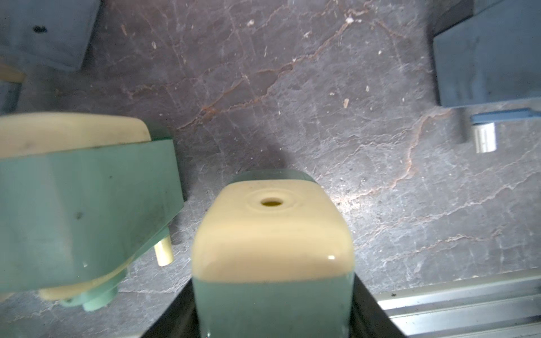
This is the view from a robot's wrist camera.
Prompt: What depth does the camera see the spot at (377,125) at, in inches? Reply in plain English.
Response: The camera sees the spot at (377,125) at a depth of 5.9 in.

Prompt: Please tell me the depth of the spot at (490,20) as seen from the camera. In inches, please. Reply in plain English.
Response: In camera coordinates, the spot at (490,20) has a depth of 4.0 in.

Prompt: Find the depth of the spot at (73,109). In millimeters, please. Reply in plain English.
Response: From the lens, the spot at (73,109) is about 137 mm away.

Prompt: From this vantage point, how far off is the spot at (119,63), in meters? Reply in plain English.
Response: The depth of the spot at (119,63) is 0.135 m.

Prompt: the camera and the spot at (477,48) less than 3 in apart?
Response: no

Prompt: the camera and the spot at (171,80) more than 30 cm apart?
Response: no

